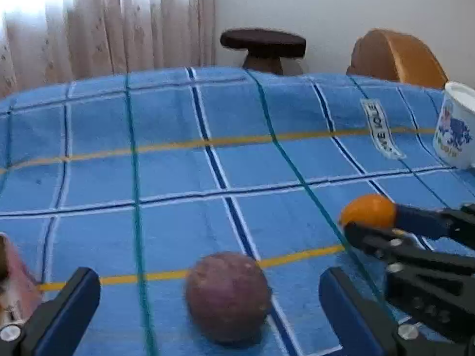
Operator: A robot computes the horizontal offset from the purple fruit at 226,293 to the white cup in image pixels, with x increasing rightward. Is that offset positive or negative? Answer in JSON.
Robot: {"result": "positive"}
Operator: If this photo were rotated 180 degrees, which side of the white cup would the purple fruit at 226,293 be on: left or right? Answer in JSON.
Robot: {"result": "right"}
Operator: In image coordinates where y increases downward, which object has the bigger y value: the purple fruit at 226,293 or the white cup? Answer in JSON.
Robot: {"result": "the purple fruit"}
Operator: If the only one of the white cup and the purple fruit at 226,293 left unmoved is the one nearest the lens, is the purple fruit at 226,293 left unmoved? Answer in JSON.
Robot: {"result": "yes"}
